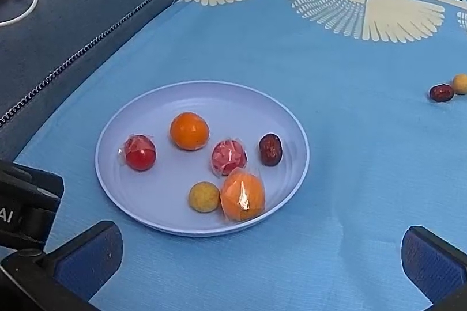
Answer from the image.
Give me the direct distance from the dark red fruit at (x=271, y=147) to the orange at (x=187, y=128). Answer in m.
0.083m.
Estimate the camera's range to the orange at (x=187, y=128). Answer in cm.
41.4cm.
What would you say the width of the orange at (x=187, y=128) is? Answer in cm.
4.0cm.
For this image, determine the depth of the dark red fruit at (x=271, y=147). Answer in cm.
41.3cm.
